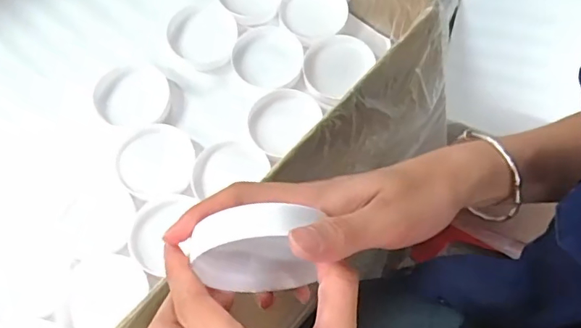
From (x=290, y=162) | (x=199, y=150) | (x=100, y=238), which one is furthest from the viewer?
(x=199, y=150)

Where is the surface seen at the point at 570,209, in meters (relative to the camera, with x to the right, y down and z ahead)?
(0.146, 0.024, 0.259)

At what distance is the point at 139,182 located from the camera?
489 millimetres

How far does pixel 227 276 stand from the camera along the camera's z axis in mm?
285

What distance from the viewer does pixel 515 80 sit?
88.2 cm

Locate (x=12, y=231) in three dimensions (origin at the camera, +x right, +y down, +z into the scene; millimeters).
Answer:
(-268, 65, 478)

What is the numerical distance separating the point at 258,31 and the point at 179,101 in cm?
11.9

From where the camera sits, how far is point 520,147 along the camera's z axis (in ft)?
1.033

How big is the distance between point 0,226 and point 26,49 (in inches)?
7.77

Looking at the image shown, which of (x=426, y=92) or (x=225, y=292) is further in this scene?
(x=426, y=92)

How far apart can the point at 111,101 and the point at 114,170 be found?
0.077m

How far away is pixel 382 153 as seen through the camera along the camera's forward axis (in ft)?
1.580

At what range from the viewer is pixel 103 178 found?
48.8 cm

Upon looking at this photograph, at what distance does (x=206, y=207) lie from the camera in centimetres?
25.1

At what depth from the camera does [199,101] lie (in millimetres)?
533

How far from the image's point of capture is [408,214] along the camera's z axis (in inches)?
9.48

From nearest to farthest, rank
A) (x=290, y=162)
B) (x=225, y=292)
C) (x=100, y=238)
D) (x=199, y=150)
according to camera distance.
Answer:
(x=225, y=292) → (x=290, y=162) → (x=100, y=238) → (x=199, y=150)

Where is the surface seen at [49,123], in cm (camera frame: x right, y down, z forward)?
(-25.1, -4.3, 51.7)

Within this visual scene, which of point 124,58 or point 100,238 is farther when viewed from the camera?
point 124,58

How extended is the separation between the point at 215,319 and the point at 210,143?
31.0 cm

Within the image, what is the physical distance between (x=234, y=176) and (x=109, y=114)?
0.479 feet

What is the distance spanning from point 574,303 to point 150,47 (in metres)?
0.457
